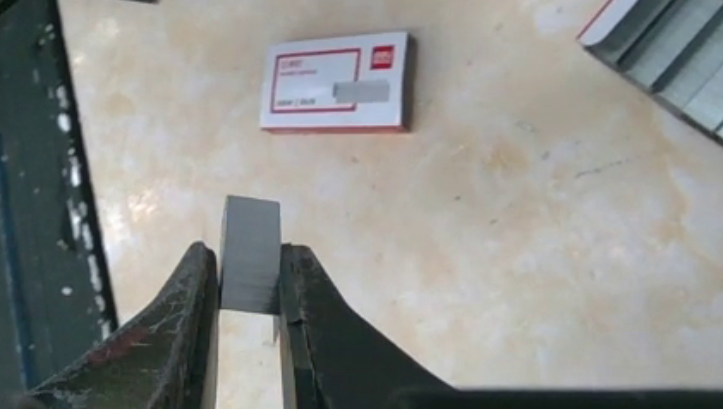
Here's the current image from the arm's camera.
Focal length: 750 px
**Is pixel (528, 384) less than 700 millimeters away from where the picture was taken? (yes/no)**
yes

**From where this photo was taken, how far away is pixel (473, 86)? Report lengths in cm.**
Roughly 29.3 centimeters.

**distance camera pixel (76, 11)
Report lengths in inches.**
It's about 16.3 inches away.

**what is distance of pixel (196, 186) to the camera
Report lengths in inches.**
I'd estimate 13.9 inches.

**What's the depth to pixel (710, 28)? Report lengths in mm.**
That's 249 millimeters.

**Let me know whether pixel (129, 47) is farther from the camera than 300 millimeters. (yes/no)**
yes

